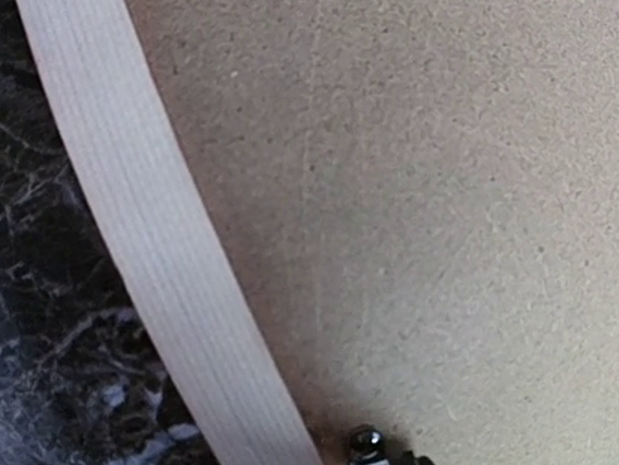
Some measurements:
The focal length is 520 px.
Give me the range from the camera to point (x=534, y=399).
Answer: 10.9 cm
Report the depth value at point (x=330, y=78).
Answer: 9.2 cm
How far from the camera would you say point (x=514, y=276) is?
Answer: 10.5 cm
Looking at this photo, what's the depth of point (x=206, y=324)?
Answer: 8.3 cm
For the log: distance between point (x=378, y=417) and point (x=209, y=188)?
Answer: 5.7 cm
